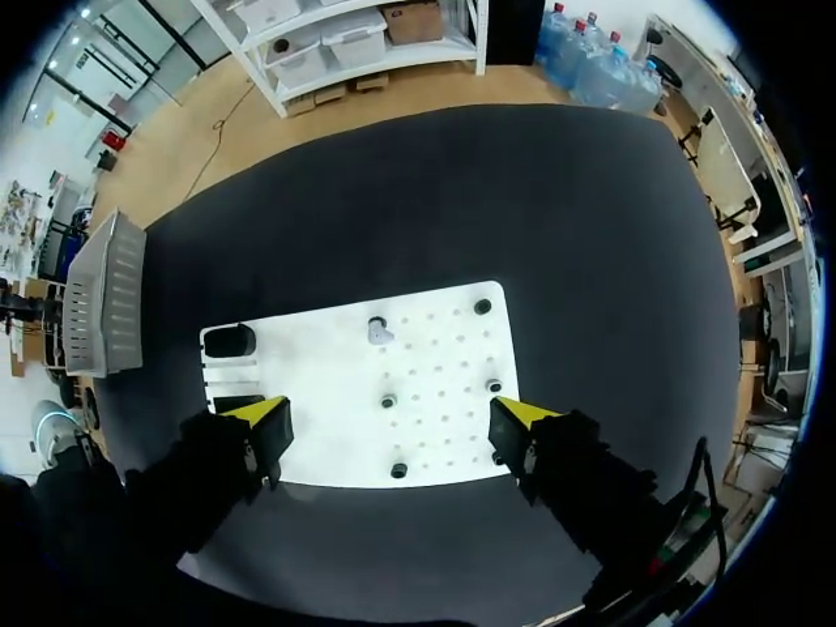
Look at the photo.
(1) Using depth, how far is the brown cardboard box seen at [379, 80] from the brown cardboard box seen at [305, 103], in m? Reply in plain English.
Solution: Going straight from the brown cardboard box seen at [379, 80] to the brown cardboard box seen at [305, 103] covers 0.435m.
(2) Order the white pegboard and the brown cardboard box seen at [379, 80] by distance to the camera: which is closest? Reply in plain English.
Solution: Between the brown cardboard box seen at [379, 80] and the white pegboard, the nearer to the camera turns out to be the white pegboard.
